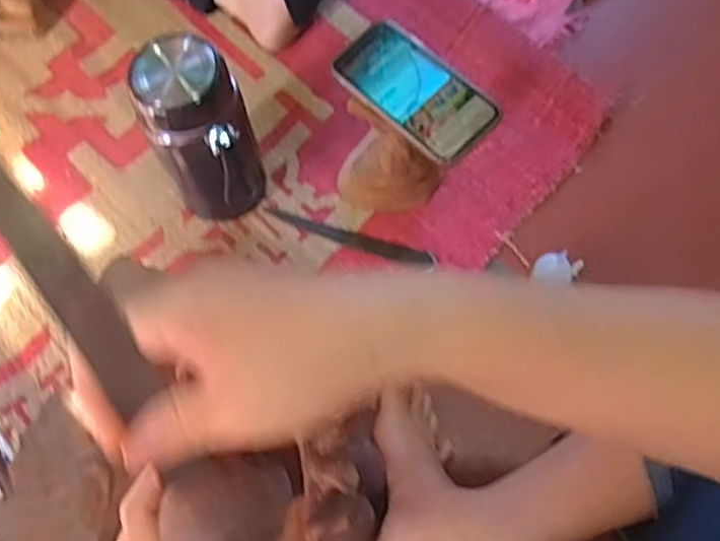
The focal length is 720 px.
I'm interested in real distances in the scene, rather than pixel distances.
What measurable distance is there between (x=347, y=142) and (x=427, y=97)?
0.211 m

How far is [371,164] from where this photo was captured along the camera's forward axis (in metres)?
0.753

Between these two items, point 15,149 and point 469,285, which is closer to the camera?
point 469,285

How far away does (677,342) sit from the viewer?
281mm

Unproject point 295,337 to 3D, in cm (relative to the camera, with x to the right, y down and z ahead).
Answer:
(-2.2, 2.2, 24.4)

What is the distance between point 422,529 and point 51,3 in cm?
79.3

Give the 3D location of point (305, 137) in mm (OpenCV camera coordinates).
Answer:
(-63, -153, 825)

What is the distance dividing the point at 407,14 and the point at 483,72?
0.124 metres

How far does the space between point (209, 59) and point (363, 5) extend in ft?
1.076

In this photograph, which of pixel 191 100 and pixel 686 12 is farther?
pixel 686 12

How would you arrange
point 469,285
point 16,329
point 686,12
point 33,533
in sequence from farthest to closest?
point 686,12, point 16,329, point 33,533, point 469,285

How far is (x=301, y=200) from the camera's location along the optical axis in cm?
79.6

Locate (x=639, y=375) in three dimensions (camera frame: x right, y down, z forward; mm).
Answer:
(105, 39, 277)

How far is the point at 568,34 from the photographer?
86.2 cm

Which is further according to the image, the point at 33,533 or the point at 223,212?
the point at 223,212

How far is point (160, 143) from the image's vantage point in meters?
0.656

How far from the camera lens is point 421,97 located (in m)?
0.622

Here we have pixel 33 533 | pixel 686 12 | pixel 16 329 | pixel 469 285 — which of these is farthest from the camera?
pixel 686 12

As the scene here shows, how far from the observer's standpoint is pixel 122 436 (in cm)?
27.0

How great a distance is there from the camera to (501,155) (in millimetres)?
805

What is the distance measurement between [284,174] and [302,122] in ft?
0.229

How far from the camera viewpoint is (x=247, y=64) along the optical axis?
857 mm

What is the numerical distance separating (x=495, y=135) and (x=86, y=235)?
46.6cm
